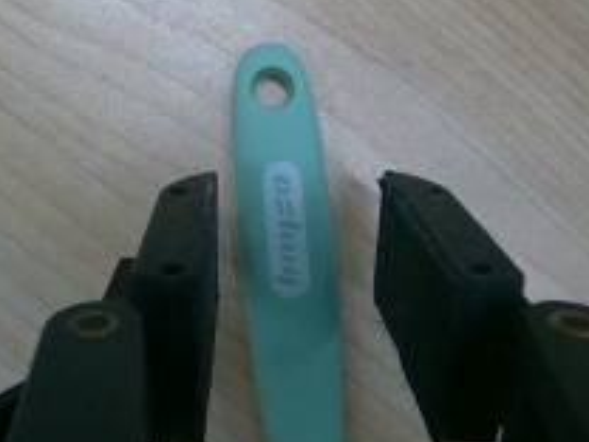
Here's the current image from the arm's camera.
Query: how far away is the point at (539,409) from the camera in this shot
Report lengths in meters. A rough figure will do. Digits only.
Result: 0.06
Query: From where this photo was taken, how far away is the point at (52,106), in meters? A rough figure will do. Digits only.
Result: 0.11
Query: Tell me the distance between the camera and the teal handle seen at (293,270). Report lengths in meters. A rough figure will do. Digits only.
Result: 0.11
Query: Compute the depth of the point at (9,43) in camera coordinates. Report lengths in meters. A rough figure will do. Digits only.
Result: 0.11
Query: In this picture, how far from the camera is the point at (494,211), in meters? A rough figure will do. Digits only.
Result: 0.12
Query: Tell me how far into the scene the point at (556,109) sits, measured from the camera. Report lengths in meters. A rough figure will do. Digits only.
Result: 0.12
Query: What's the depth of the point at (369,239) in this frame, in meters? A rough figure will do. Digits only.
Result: 0.12
